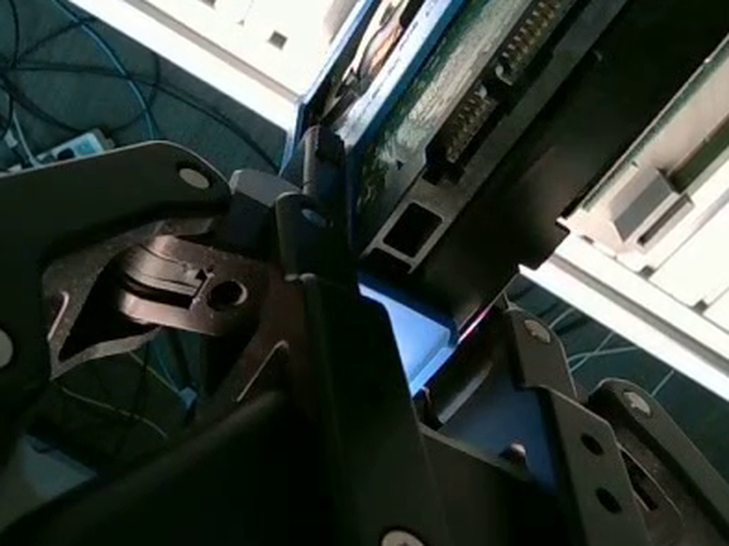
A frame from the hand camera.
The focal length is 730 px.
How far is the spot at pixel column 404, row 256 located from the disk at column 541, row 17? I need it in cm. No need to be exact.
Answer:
~5 cm.
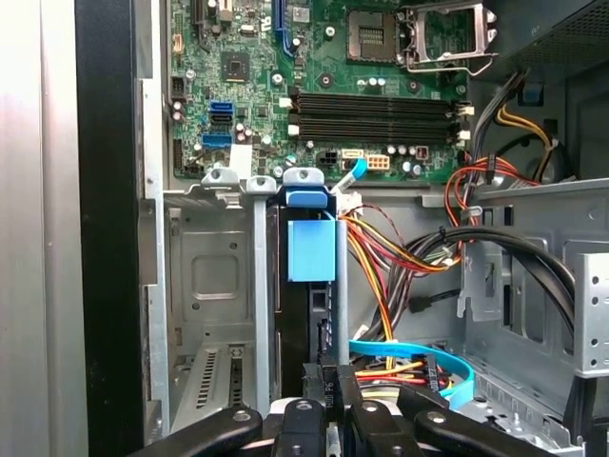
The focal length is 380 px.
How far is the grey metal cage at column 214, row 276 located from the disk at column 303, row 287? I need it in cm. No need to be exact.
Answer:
~16 cm.
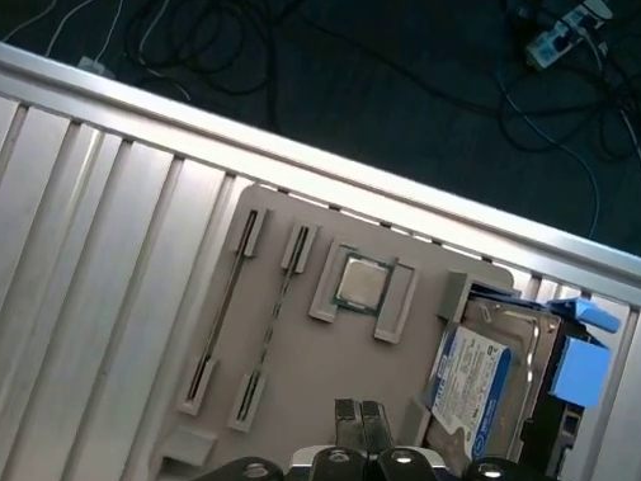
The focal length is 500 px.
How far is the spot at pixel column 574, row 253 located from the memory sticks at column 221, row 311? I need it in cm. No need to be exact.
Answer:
~26 cm.
